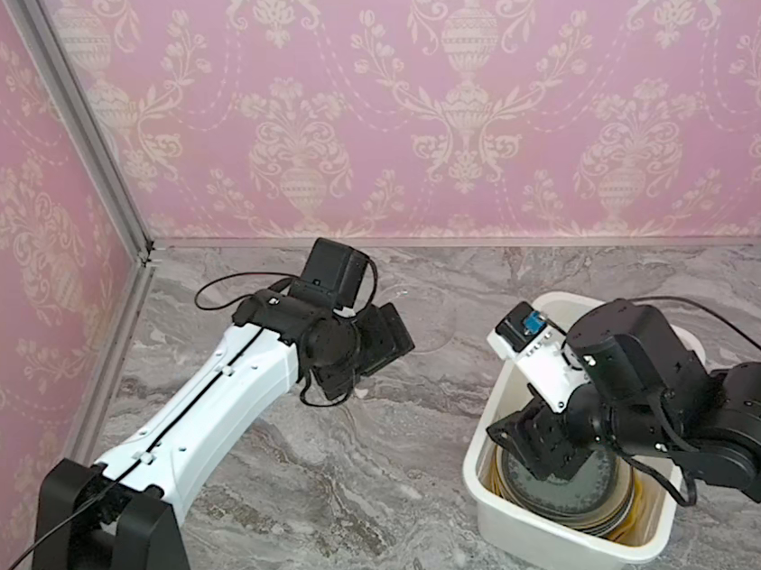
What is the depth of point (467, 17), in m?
0.939
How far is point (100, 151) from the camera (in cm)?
108.7
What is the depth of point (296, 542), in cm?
89.2
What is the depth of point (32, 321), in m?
0.965
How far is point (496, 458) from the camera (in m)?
0.884
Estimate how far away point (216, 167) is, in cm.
114.8
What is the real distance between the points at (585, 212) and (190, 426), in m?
0.891
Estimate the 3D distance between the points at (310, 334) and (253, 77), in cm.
57.6
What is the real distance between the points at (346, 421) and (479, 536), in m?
0.258
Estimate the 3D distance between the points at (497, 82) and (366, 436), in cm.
56.6
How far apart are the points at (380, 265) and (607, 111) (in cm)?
46.4
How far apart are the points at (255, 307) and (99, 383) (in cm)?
63.9
